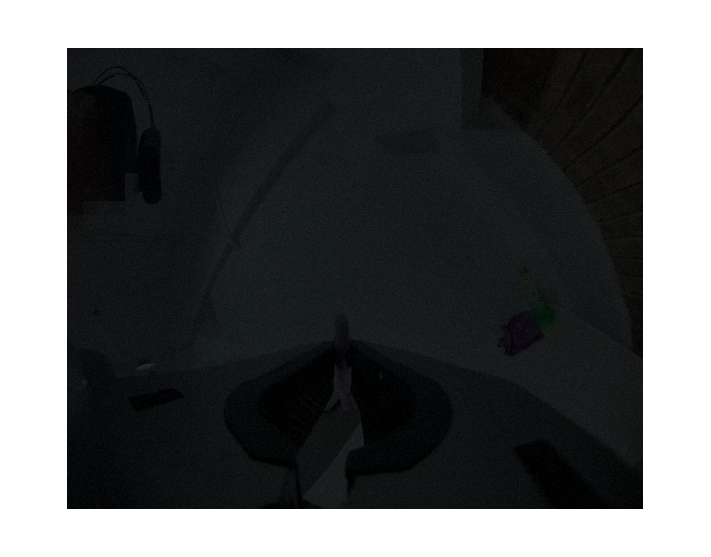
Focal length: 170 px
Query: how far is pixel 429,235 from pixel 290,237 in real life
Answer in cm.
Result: Approx. 70.1 centimeters
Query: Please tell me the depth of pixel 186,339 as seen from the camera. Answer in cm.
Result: Approx. 239.9 centimeters
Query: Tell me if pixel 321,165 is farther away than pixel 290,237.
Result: No
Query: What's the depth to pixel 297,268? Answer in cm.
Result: Approx. 90.1 centimeters
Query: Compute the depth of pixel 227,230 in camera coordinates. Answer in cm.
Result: Approx. 113.7 centimeters
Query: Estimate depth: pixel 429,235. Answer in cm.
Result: Approx. 60.0 centimeters
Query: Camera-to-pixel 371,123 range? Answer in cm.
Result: Approx. 48.7 centimeters
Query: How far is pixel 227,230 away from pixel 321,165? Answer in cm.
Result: Approx. 94.0 centimeters
